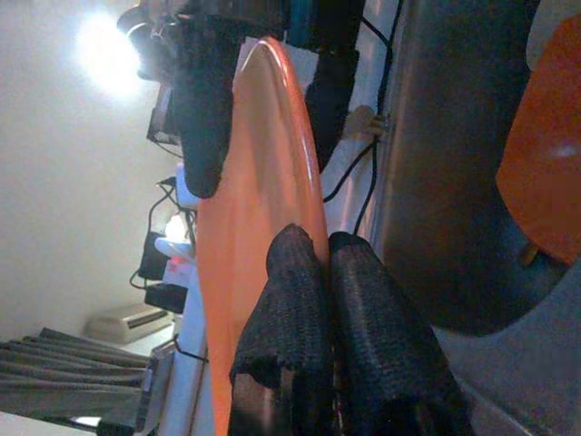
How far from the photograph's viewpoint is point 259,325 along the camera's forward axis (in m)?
0.07

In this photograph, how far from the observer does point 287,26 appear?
0.530ft

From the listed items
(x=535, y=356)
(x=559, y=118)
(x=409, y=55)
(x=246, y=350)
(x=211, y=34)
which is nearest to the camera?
(x=246, y=350)

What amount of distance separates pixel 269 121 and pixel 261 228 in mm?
47

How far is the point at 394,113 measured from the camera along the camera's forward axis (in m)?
0.49

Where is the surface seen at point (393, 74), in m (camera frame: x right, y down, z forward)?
(0.135, -0.197, 0.495)

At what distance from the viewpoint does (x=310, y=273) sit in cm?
7.4

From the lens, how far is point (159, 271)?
619 millimetres

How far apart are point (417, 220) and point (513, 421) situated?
37.4cm

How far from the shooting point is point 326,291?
0.08m

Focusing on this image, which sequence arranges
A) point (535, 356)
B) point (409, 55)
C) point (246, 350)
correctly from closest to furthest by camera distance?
point (246, 350)
point (535, 356)
point (409, 55)

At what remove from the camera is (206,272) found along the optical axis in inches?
11.04

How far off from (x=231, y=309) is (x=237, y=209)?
0.07m

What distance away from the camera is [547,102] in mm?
336

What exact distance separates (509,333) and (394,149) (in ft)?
1.29

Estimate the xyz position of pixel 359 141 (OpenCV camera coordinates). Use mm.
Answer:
(95, -114, 525)

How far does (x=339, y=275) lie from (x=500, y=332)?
0.08 meters

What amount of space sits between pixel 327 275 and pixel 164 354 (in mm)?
531

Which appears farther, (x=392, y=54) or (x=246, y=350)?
(x=392, y=54)

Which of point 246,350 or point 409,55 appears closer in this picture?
point 246,350

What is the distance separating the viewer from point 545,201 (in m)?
0.34

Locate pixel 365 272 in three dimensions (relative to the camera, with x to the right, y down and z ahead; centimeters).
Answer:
(1.4, 1.0, 7.3)

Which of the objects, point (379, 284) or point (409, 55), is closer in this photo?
point (379, 284)
